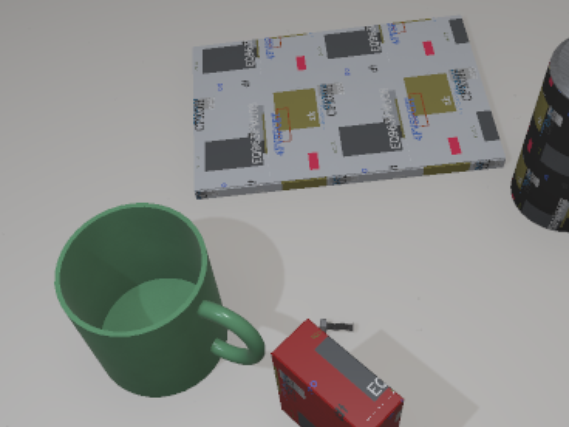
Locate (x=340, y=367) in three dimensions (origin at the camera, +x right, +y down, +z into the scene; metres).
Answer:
(0.028, 0.077, 0.366)

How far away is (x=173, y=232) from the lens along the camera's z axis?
1.451 feet

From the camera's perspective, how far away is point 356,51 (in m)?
0.599

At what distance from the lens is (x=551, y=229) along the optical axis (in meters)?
0.498

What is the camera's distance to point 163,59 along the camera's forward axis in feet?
2.051

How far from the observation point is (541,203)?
19.03 inches

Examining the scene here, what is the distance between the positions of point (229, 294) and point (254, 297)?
17 millimetres

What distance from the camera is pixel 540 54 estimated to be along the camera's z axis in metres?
0.597

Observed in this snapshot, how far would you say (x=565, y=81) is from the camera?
0.415 m

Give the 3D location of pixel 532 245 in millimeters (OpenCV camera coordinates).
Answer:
(165, 22, 497)

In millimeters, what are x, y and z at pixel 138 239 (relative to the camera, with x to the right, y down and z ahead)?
(-92, 16, 454)

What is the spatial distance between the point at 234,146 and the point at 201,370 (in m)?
0.182

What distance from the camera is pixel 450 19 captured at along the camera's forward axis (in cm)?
61.3

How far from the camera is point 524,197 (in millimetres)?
495

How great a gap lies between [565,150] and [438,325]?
0.129 m
